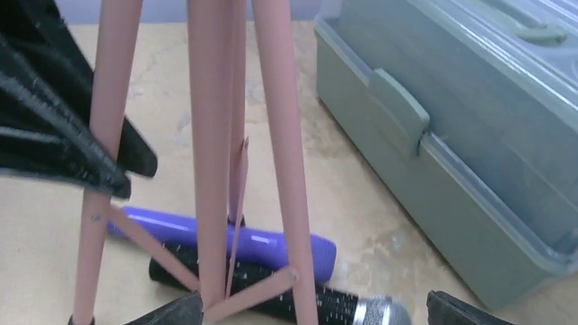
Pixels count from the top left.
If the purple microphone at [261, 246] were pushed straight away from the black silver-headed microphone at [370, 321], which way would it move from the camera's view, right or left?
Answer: left
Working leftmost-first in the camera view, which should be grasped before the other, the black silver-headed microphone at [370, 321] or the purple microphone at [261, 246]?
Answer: the purple microphone
